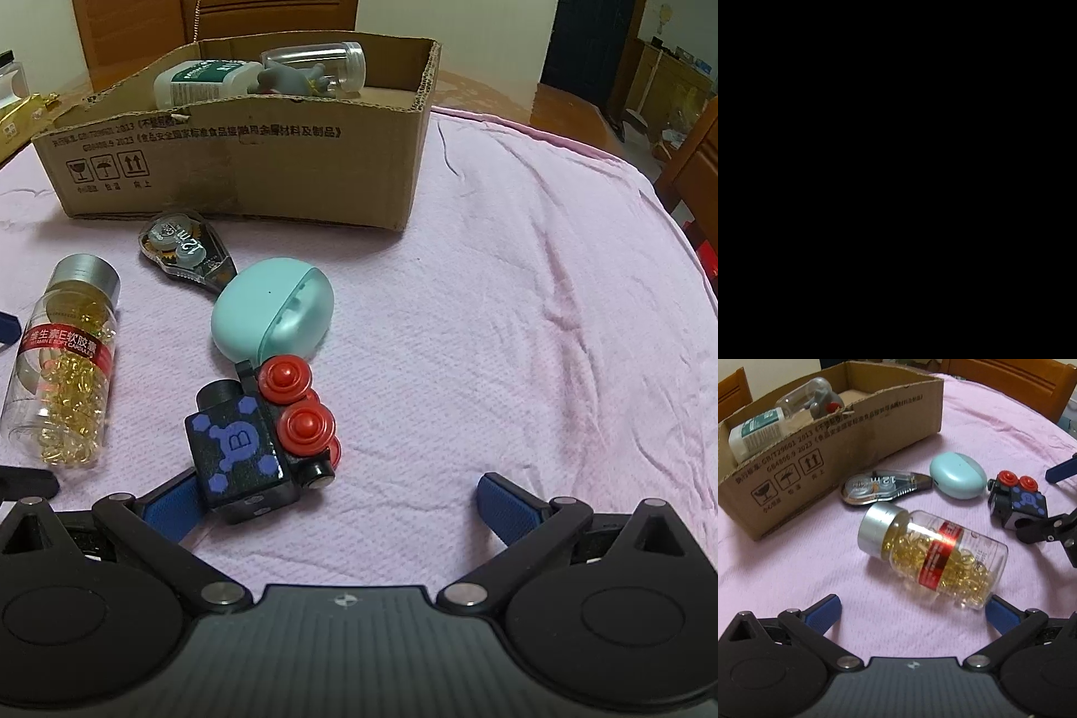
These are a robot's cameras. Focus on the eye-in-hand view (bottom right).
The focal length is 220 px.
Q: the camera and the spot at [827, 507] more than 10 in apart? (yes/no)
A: no
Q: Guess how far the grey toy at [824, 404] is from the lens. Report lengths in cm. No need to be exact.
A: about 22 cm
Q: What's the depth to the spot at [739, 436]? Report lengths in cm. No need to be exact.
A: about 21 cm
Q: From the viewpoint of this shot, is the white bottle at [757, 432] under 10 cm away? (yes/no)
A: no
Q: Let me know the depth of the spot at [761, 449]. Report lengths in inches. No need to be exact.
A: about 9 in
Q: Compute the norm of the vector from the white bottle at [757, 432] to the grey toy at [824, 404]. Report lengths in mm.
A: about 95 mm
